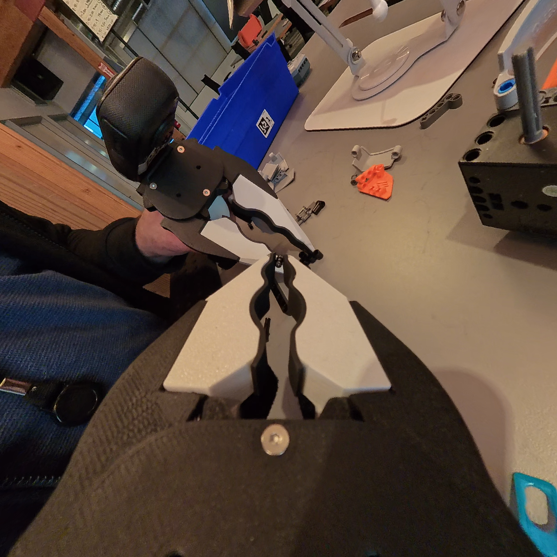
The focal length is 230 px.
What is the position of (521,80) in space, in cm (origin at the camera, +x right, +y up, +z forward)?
(7.5, 6.1, 7.2)

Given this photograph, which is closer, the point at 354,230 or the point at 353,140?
the point at 354,230

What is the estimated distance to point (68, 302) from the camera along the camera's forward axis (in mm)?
234

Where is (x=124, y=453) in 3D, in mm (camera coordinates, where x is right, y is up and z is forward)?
(-33, -38, 50)

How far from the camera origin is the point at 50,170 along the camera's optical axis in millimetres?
593

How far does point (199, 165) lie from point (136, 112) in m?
0.083

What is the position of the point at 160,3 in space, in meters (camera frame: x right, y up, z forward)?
(-2.334, 5.436, 4.626)

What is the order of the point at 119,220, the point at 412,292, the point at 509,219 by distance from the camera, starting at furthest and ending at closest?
the point at 119,220
the point at 412,292
the point at 509,219

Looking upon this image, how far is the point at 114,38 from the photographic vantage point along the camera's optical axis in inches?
172.11

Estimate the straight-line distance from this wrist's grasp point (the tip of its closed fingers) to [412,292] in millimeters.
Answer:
94

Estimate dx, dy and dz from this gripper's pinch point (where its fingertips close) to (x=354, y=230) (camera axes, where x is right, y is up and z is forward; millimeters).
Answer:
(71, 30, 66)

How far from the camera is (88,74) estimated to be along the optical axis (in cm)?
430.7

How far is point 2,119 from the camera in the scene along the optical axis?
2.925 metres

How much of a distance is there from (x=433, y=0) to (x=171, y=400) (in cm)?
53.3

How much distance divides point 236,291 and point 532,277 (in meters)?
0.154

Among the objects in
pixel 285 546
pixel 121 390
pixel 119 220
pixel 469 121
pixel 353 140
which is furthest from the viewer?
pixel 119 220

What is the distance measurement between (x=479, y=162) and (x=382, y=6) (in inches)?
6.27

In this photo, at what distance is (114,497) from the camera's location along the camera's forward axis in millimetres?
42

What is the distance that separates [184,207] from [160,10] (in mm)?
7308

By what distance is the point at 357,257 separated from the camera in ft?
0.663

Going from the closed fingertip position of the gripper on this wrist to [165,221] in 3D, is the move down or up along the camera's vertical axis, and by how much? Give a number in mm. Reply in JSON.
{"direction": "up", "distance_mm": 34}

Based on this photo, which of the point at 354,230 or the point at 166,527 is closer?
the point at 166,527

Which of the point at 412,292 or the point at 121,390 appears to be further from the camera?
the point at 412,292

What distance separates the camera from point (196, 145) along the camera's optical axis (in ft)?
0.671

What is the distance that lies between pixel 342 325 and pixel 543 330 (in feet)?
0.353

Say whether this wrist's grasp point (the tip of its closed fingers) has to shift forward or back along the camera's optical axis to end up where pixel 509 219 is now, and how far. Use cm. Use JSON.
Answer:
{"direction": "back", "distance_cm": 3.3}

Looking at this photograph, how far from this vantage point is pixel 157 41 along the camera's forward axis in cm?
492.9
